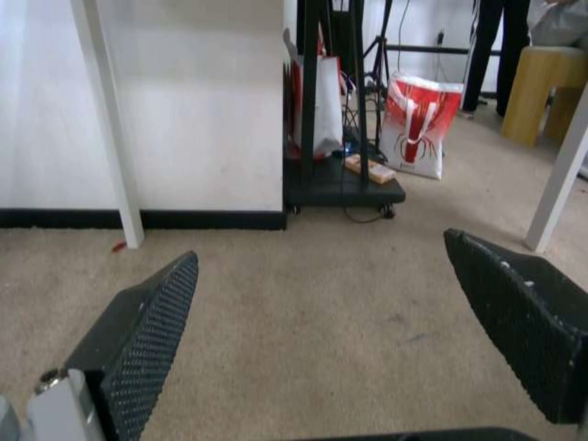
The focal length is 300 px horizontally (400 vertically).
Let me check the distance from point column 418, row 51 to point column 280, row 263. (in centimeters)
232.5 centimeters
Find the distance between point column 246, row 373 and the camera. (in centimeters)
56.4 centimeters
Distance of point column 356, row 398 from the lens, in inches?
21.0 inches
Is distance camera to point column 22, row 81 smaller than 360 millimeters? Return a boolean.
False
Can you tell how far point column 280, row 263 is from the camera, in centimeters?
82.1 centimeters
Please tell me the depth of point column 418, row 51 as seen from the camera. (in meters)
2.501 meters
